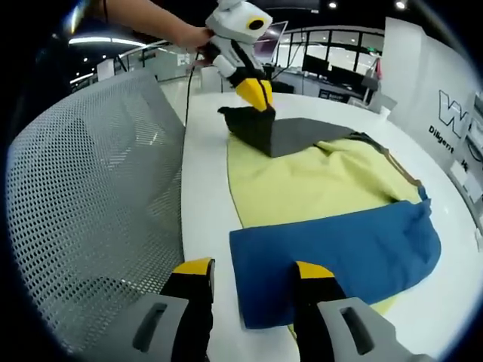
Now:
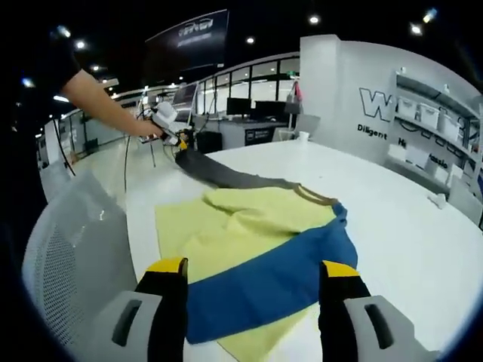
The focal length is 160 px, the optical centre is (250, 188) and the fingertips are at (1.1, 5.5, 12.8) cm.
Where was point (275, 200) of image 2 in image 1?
[372, 156]
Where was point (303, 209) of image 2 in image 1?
[398, 177]
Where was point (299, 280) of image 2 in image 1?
[398, 256]
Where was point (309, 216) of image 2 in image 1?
[403, 187]
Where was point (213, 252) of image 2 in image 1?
[304, 187]
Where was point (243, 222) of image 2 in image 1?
[346, 164]
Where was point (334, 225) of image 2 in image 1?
[425, 208]
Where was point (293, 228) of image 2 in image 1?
[395, 194]
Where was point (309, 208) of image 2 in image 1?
[401, 179]
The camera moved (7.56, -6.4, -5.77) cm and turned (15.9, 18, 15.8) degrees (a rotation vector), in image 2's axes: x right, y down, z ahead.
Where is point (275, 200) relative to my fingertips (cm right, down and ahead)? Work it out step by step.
Same point in image 1: (372, 156)
Lens distortion: too large to triangulate
Estimated depth: about 38.5 cm
Right of the camera: about 6.0 cm
Down from the camera: about 2.7 cm
From the fingertips = (right, down, depth) - fingertips = (6.0, 2.7, 38.5) - (1.1, 5.5, 12.8) = (4.9, -2.8, 25.7) cm
Between the fingers? no
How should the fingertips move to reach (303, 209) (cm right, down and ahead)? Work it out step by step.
Same point in image 1: (398, 177)
Lens distortion: too large to triangulate
Estimated depth: about 35.1 cm
Right of the camera: about 12.2 cm
Down from the camera: about 4.7 cm
From the fingertips = (right, down, depth) - fingertips = (12.2, 4.7, 35.1) - (1.1, 5.5, 12.8) = (11.1, -0.8, 22.3) cm
Between the fingers? no
